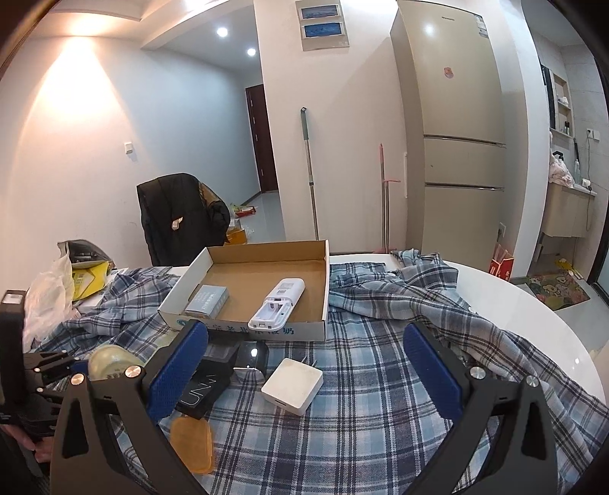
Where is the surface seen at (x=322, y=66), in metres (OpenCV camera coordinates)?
(0.130, -1.276, 1.206)

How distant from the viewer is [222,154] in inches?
120.14

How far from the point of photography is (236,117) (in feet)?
10.931

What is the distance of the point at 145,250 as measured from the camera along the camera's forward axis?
1786 millimetres

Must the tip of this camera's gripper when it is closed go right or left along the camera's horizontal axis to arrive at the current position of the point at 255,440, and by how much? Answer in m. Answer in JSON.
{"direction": "left", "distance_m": 0.045}

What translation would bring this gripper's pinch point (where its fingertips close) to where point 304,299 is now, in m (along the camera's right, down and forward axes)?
(0.000, 0.029, 0.211)

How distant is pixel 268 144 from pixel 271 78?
2.773 m

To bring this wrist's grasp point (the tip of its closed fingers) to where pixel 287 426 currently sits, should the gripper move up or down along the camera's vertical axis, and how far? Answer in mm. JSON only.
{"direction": "down", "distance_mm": 125}

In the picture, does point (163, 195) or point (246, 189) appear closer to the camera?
point (163, 195)

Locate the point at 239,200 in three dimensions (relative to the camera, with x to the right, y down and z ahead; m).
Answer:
(-1.023, -0.867, 3.616)

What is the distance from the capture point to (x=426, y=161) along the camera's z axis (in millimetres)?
981

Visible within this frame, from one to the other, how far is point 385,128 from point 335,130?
34.5cm

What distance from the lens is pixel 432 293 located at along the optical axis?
26.5 cm

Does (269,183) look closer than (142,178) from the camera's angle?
No

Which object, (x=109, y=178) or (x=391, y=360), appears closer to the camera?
(x=391, y=360)

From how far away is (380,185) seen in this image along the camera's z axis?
151.7 cm

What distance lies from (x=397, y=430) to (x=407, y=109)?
1522mm

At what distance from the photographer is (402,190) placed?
1495 millimetres

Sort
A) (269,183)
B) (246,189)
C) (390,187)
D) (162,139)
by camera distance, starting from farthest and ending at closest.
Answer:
(269,183)
(246,189)
(162,139)
(390,187)

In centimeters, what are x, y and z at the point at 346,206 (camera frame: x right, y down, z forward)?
(31.0, -34.6, 164.3)

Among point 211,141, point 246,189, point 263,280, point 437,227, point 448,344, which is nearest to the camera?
point 448,344

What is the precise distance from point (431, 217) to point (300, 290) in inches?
42.28

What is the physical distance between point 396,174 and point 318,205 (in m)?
0.609

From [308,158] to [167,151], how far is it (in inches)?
61.64

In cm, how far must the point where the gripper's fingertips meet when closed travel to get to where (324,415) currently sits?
12.9

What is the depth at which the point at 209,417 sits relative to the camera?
7.21 inches

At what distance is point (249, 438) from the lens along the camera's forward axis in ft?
0.538
